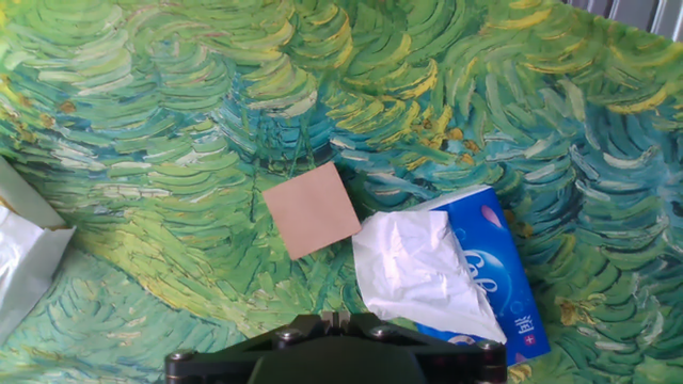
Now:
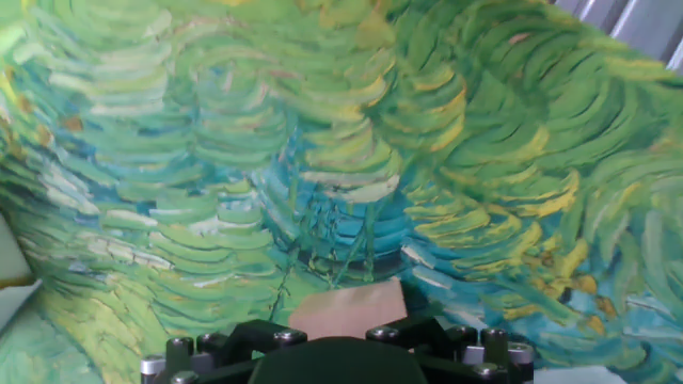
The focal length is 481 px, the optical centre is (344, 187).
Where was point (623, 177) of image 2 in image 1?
[465, 56]
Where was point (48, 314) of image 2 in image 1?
[88, 248]
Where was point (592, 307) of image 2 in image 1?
[463, 148]
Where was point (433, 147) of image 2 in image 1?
[336, 65]
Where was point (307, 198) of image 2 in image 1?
[257, 122]
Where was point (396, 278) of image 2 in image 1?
[331, 162]
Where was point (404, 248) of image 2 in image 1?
[332, 140]
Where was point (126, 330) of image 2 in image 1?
[148, 246]
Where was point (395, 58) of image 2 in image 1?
[294, 5]
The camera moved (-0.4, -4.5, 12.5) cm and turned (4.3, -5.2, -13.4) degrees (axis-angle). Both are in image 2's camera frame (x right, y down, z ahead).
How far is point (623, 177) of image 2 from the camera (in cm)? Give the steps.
Same point in image 1: (465, 56)
Lens distortion: small
With the camera's turn undone = (465, 56) rotated by (-4.3, 5.2, 13.4) degrees = (534, 127)
Parallax in x = 534 − 623 = -89 px
Pixels from centre = 534 − 344 = 190 px
Depth = (focal length × move right − pixels from centre × move ahead) ÷ parallax = (481 × (-0.4) − 190 × 12.5) ÷ (-89) = (-192.4 − 2375) ÷ (-89) = -2567.4 ÷ (-89) = 28.8 cm
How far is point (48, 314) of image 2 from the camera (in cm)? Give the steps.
Same point in image 1: (88, 248)
Lens distortion: small
With the camera's turn undone = (88, 248) rotated by (-4.3, 5.2, 13.4) degrees = (129, 227)
Parallax in y = 227 − 314 = -87 px
Pixels from centre = 227 − 187 = 40 px
Depth = (focal length × move down − pixels from centre × move ahead) ÷ parallax = (481 × (-4.5) − 40 × 12.5) ÷ (-87) = (-2164.5 − 500) ÷ (-87) = -2664.5 ÷ (-87) = 30.6 cm
